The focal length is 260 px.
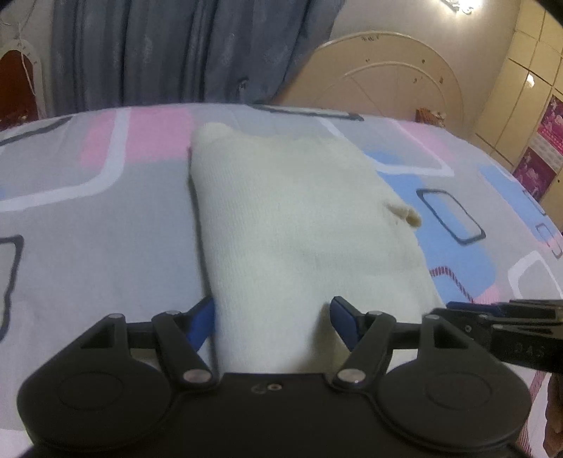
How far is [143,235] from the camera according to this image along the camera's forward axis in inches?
7.26

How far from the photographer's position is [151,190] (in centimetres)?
21.9

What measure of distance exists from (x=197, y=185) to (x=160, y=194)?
41 mm

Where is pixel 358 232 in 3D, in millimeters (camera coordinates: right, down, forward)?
(62, -4, 191)

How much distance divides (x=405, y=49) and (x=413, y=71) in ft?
0.597

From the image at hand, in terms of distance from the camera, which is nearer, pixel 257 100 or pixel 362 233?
pixel 362 233

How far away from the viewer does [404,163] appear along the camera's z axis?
1.282 feet

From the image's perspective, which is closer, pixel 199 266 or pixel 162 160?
pixel 199 266

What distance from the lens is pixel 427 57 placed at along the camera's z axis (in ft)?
3.984

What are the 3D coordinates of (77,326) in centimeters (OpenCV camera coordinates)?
(-12.5, 5.6, 12.4)

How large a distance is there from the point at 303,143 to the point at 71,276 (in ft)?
0.865

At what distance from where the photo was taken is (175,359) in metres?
0.067

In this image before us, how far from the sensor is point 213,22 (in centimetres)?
81.0

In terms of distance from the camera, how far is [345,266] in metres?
0.172

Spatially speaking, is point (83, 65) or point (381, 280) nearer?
point (381, 280)

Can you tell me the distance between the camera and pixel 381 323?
0.094m

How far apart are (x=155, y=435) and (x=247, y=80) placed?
1.254 metres

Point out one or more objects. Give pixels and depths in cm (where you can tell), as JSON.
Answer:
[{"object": "cupboard", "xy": [528, 88]}, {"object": "patterned bed sheet", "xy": [88, 240], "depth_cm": 16.8}, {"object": "cream round headboard", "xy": [387, 81], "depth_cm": 130.8}, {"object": "cream knit garment", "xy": [289, 226], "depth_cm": 17.6}]
